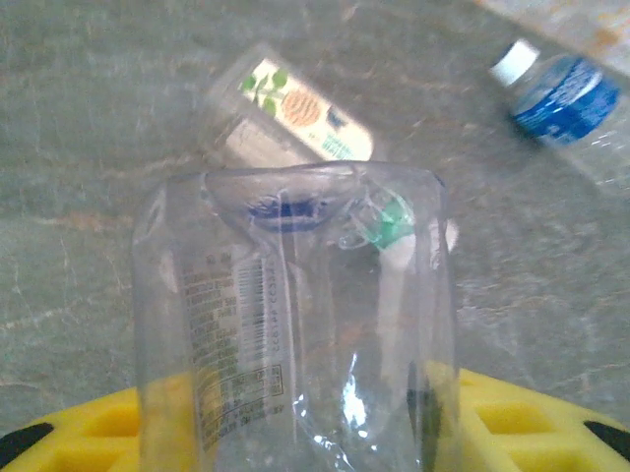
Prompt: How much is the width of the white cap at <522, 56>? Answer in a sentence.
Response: To grasp the white cap at <522, 56>, the gripper must open about 0.021 m.

